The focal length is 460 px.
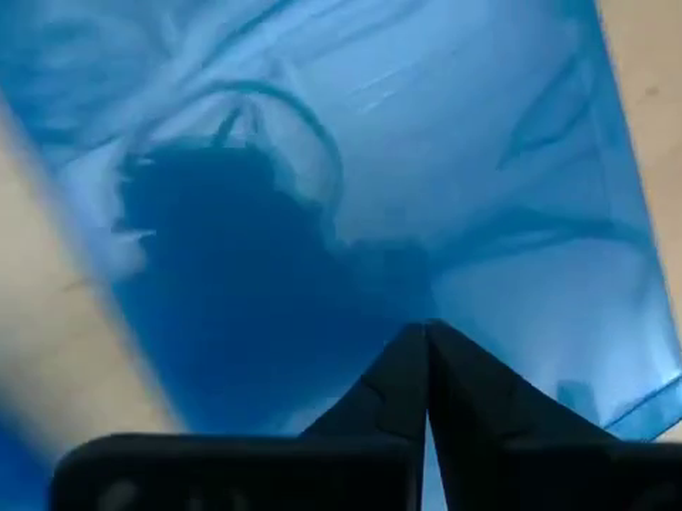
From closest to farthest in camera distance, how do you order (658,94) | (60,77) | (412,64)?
(60,77) < (412,64) < (658,94)

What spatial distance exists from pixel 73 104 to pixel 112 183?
0.02 metres

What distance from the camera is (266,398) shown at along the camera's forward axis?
0.394 feet

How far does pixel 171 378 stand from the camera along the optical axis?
11.3 cm

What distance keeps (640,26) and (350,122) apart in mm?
107

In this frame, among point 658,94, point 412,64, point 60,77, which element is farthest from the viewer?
point 658,94

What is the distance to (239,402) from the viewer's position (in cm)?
11.8

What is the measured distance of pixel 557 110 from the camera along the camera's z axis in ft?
0.46

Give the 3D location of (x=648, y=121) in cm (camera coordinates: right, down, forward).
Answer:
(10.5, -4.6, 15.0)

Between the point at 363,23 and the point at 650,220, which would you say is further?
the point at 650,220

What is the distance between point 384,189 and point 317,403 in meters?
0.06

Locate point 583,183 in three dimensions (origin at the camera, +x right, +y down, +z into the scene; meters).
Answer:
(0.078, -0.023, 0.144)

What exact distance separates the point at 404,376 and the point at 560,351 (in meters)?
0.10

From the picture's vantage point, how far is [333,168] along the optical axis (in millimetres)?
120

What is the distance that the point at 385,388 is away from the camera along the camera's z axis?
0.07 metres

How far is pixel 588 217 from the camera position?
146mm

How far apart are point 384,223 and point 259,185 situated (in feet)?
0.11

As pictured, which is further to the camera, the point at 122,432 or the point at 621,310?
the point at 621,310

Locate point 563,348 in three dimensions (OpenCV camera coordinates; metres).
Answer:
(0.074, 0.031, 0.149)

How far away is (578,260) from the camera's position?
147 mm

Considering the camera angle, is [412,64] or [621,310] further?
[621,310]

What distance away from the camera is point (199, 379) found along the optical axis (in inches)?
4.51
